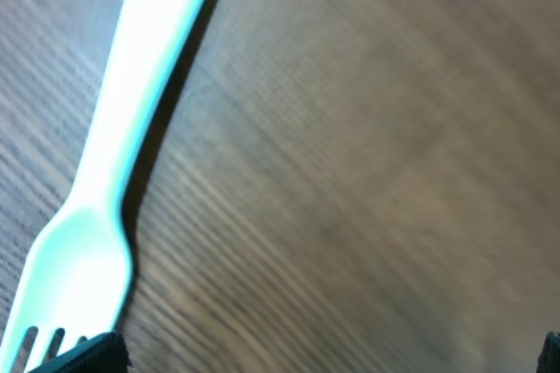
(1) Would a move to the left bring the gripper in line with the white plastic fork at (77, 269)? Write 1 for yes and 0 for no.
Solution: 1
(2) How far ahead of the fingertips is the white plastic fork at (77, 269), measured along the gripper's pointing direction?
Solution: 2.3 centimetres
